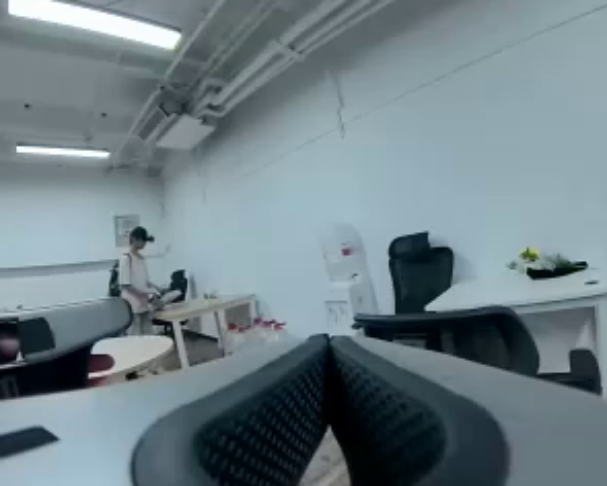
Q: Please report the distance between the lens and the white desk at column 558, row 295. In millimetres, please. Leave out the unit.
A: 1198
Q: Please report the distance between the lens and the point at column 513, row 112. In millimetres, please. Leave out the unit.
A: 1695
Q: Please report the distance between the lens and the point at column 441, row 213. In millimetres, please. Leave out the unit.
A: 2170
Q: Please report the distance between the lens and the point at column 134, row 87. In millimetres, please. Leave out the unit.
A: 3656
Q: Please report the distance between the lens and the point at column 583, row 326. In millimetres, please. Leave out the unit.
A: 1584
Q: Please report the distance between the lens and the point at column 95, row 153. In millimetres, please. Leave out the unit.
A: 4187
